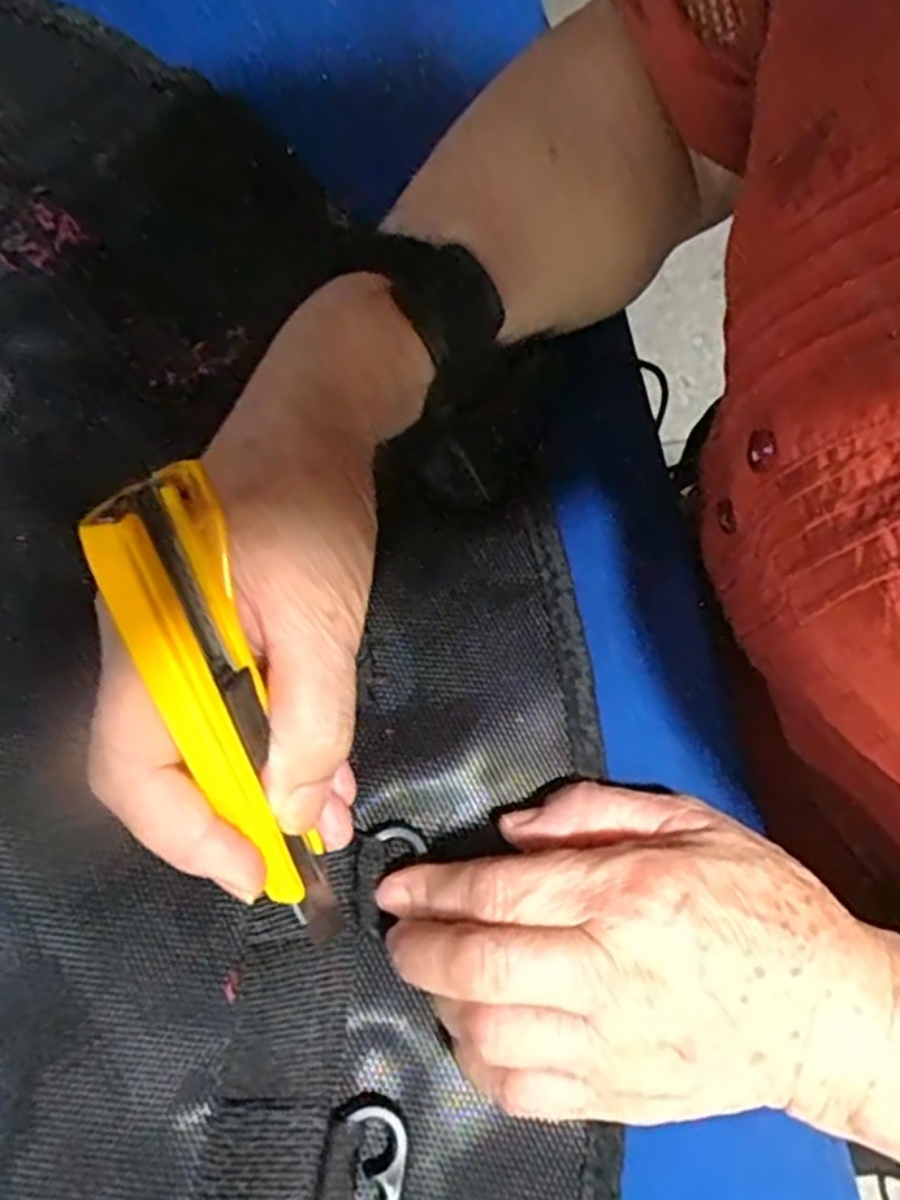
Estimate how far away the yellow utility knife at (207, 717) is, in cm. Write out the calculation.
Opposite edges: (161, 469), (315, 938)
True size across the view: about 13.5 cm
Apparent size = sqrt((315 - 161)^2 + (938 - 469)^2) = 494 px
Focal length: about 820 px
Distance = focal length * true size / apparent size = 820 * 13.5 / 494 = 22.4 cm
